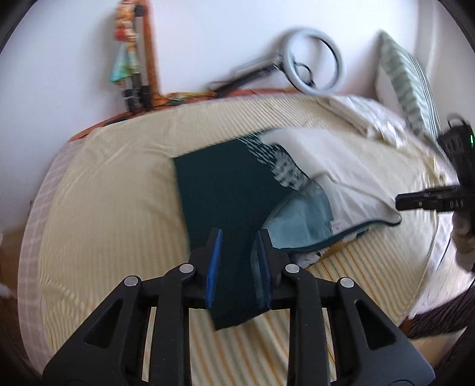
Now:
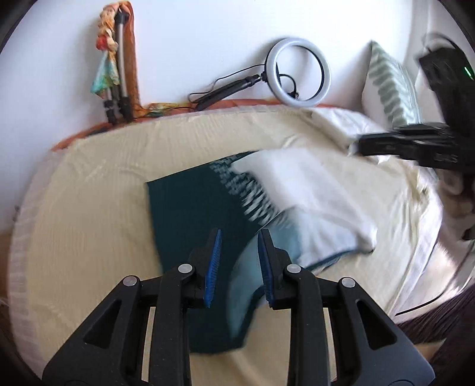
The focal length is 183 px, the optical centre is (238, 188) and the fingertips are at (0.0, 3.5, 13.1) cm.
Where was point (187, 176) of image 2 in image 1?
[214, 151]
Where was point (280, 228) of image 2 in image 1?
[311, 194]
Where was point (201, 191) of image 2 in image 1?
[229, 163]
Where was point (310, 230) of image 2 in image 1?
[340, 198]
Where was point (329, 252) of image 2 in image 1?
[358, 221]
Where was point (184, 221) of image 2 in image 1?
[212, 191]
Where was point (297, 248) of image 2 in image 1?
[328, 214]
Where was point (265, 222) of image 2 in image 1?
[296, 188]
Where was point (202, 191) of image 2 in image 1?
[231, 163]
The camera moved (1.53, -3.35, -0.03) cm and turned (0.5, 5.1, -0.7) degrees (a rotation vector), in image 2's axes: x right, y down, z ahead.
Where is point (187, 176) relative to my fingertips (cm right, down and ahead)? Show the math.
In image 1: (214, 151)
Lens distortion: small
Without the rotation = (214, 151) rotated by (-0.5, -5.1, 0.7) degrees = (198, 152)
Shift in y = 152 - 176 = -24 px
Pixels from centre = 152 - 188 = -36 px
Depth = (focal length * move down - pixels from centre * move ahead) / shift = (183 * (-3.35) - (-36) * (-0.03)) / (-24) = (-613.05 - 1.08) / (-24) = -614.13 / (-24) = 25.6 cm
Right of the camera: about -7.3 cm
Down from the camera: about -1.6 cm
From the fingertips = (right, down, depth) - fingertips = (-7.3, -1.6, 25.6) - (0.0, 3.5, 13.1) = (-7.3, -5.1, 12.5) cm
Between the fingers? no
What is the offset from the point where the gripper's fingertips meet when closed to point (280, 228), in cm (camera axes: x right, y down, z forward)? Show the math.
In image 1: (311, 194)
Lens distortion: small
Without the rotation = (311, 194) rotated by (-0.5, -5.1, 0.7) degrees = (293, 196)
Shift in y = 196 - 228 = -32 px
Pixels from centre = 196 - 188 = 8 px
Depth = (focal length * move down - pixels from centre * move ahead) / shift = (183 * (-3.35) - 8 * (-0.03)) / (-32) = (-613.05 - (-0.24)) / (-32) = -612.81 / (-32) = 19.2 cm
Right of the camera: about 4.6 cm
Down from the camera: about 4.4 cm
From the fingertips = (right, down, depth) - fingertips = (4.6, 4.4, 19.2) - (0.0, 3.5, 13.1) = (4.6, 0.9, 6.1) cm
Between the fingers? no
